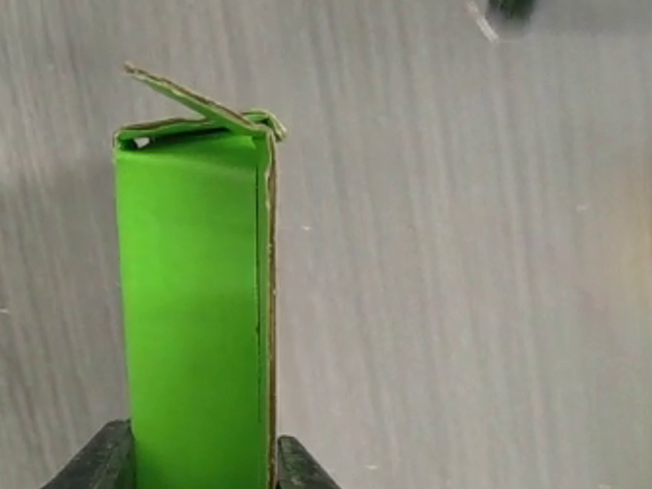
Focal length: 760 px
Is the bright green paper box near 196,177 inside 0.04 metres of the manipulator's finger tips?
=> no
